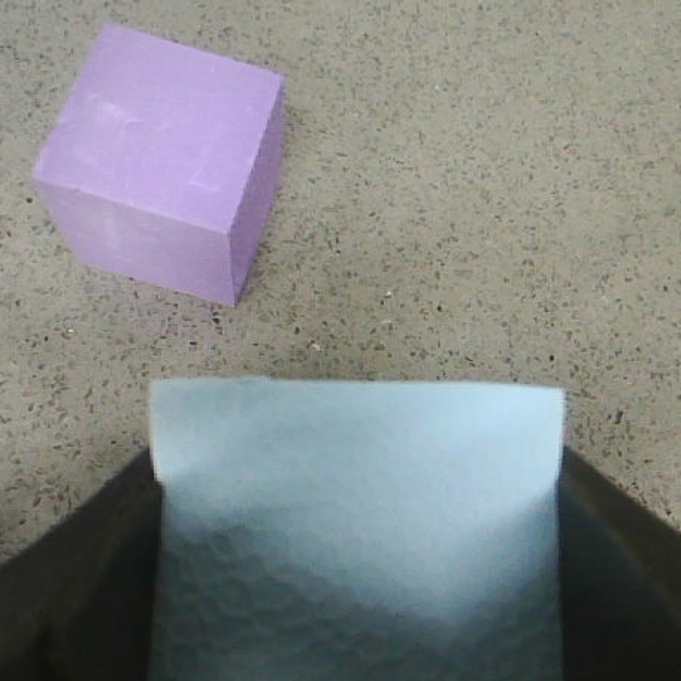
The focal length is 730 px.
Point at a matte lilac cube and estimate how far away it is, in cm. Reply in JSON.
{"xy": [162, 160], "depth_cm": 21.8}
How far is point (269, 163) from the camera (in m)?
0.251
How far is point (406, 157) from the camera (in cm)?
30.0
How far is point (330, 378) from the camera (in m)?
0.264
